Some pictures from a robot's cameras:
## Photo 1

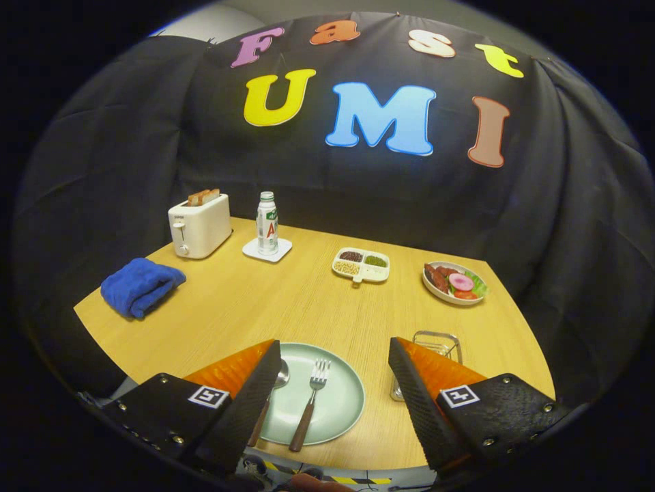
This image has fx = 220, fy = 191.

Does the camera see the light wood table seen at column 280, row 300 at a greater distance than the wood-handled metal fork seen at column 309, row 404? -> Yes.
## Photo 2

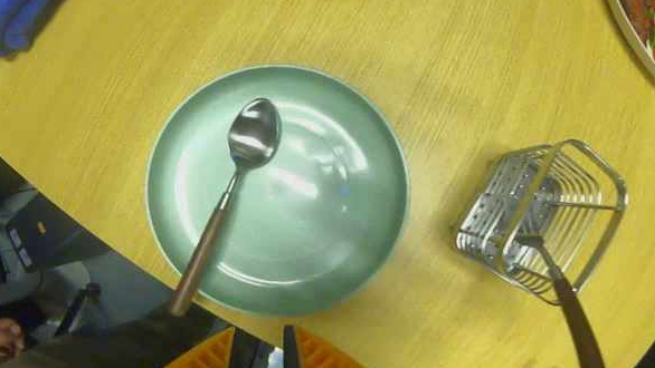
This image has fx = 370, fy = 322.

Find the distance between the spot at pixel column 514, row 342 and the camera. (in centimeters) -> 28.7
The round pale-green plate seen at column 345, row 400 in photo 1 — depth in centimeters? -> 24.0
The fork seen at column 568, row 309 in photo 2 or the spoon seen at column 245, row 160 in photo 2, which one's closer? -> fork
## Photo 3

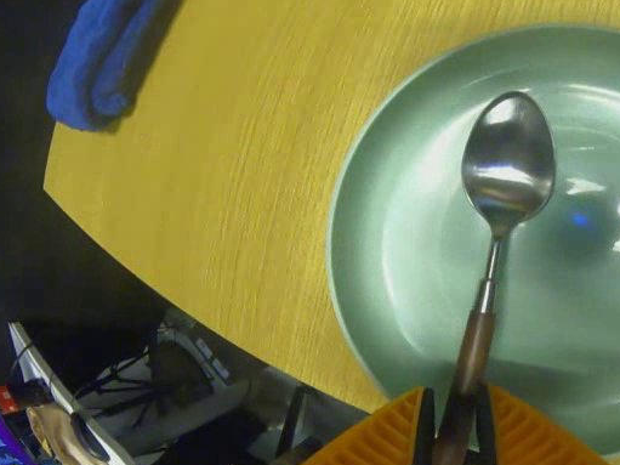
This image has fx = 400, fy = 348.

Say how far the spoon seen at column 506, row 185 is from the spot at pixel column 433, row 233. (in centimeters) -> 4.3
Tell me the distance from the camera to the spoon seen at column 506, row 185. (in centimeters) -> 14.8
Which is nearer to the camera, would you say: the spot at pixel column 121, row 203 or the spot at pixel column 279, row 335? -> spot at pixel column 279, row 335
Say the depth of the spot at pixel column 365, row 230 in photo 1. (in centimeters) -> 72.7
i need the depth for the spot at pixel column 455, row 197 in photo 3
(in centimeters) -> 16.9
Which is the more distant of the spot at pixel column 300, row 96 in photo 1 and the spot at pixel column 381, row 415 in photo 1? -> spot at pixel column 300, row 96 in photo 1
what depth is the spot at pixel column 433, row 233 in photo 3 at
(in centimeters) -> 17.5
